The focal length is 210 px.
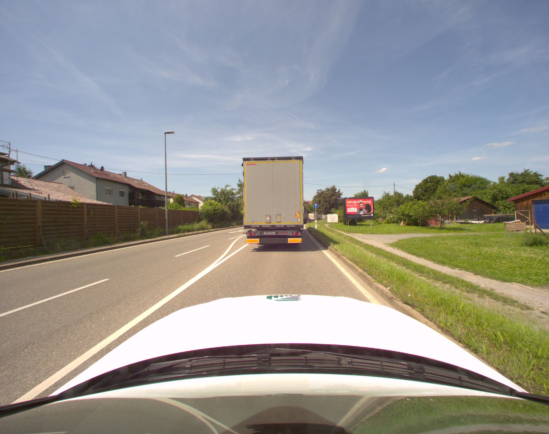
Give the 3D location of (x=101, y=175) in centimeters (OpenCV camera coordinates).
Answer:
(-2715, -636, 3410)

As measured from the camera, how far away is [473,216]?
118 ft

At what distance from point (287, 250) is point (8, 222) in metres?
10.1

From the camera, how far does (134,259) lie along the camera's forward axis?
309 inches

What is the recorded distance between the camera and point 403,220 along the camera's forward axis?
102ft

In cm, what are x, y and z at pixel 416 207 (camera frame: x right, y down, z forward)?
(1622, -106, 2380)

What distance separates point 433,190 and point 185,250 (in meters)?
69.8

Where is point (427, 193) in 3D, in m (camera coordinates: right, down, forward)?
(43.34, -6.66, 58.75)

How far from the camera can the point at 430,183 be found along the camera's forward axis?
196 feet

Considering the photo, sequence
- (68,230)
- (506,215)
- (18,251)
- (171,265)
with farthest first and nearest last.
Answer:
(506,215), (68,230), (18,251), (171,265)

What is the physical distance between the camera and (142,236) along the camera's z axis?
14139 mm

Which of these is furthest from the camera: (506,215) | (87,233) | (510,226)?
(506,215)

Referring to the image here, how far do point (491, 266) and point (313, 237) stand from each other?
937cm

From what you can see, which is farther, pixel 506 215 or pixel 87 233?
pixel 506 215

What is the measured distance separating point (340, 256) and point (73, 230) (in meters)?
11.9

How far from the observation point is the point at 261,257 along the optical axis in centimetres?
783

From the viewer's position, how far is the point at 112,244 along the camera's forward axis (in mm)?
11448

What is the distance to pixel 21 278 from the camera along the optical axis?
563cm

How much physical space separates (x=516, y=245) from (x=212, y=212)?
24238mm

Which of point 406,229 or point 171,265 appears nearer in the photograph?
point 171,265

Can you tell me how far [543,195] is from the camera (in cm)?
2231

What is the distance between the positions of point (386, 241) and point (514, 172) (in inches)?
2367

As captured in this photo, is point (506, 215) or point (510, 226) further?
point (506, 215)
